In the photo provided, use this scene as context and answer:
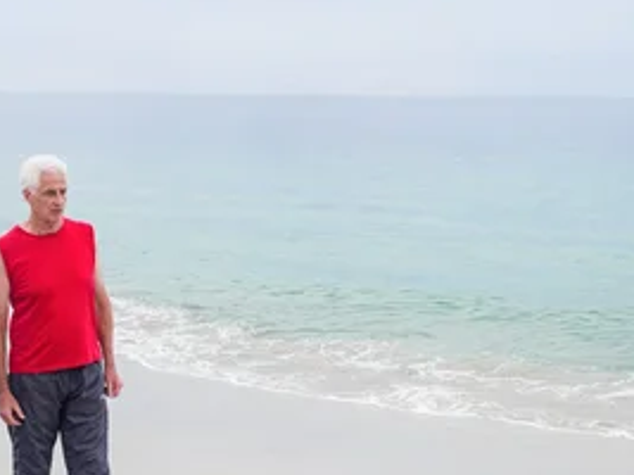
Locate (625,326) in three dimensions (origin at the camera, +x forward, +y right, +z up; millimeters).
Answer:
(14587, 3879, -1122)

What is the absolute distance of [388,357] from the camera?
1178 centimetres

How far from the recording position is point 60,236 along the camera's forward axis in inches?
176

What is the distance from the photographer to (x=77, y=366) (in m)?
4.56

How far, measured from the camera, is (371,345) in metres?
12.6

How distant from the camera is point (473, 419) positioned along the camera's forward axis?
8724mm

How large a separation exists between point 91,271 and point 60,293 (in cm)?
16

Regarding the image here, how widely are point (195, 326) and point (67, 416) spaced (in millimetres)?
8651

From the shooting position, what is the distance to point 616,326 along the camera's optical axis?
574 inches

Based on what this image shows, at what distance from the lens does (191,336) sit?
12.6 metres

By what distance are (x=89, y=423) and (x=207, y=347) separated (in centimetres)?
722

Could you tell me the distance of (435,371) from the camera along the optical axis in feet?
36.0

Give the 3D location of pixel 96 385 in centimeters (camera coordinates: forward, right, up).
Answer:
(465, -89, -60)

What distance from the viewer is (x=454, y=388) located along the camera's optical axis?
33.4 ft

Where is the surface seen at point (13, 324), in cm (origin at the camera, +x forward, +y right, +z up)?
(460, -122, -35)
